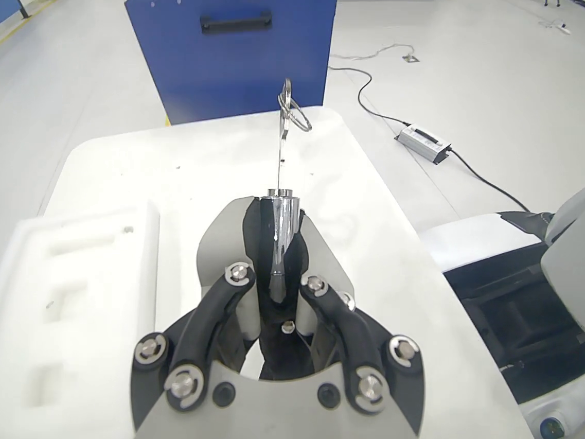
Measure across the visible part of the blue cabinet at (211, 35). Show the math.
Physical size ≈ 40.2 cm
Edge pixels: (140, 45), (333, 20)
Apparent size = sqrt((333 - 140)^2 + (45 - 20)^2) = 195 px
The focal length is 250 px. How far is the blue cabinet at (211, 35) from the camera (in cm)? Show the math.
Depth = focal length * physical size / apparent size = 250 * 40.2 / 195 = 51.5 cm
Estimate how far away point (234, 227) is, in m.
0.096
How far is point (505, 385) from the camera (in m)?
0.252
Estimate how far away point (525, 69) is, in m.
2.069
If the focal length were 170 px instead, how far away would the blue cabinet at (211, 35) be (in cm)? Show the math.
Depth = focal length * physical size / apparent size = 170 * 40.2 / 195 = 35.0 cm
